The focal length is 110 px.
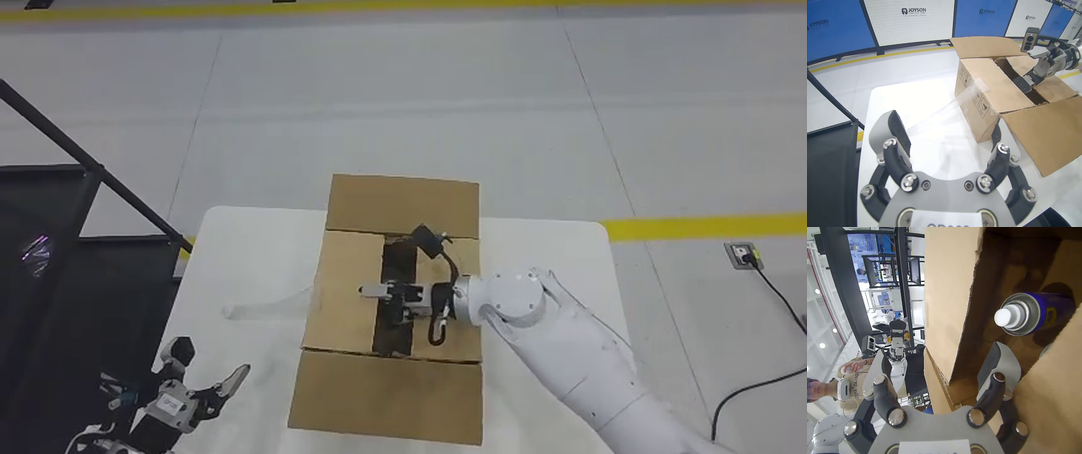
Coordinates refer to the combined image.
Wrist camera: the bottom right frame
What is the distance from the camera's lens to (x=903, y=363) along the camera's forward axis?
18.67 inches

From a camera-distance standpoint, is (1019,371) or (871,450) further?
(1019,371)

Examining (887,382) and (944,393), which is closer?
(887,382)

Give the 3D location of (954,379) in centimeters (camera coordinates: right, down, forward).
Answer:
(1.7, 7.4, 19.9)

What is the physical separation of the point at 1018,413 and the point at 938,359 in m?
0.15

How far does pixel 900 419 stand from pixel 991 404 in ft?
0.17

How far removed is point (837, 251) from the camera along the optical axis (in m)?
0.43

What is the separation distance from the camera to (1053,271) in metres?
0.13

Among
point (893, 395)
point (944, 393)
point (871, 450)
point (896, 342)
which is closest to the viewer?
point (871, 450)

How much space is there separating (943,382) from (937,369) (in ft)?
0.10

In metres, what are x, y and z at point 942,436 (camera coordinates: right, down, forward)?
(-0.001, 0.048, 0.052)

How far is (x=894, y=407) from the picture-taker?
0.06 meters

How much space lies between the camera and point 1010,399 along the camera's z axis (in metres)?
0.08

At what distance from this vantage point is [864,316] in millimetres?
712

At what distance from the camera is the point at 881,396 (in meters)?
0.07

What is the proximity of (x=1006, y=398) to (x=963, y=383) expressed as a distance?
5.05 inches

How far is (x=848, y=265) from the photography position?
54.8cm

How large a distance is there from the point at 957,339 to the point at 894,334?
1.098 ft

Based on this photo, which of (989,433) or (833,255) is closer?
(989,433)

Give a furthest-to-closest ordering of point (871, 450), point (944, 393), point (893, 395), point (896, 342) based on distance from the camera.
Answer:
point (896, 342) > point (944, 393) > point (893, 395) > point (871, 450)

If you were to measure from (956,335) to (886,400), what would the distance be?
0.10 meters

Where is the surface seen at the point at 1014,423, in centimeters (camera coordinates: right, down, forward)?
(4.7, 5.6, 7.0)

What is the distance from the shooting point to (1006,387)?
78mm
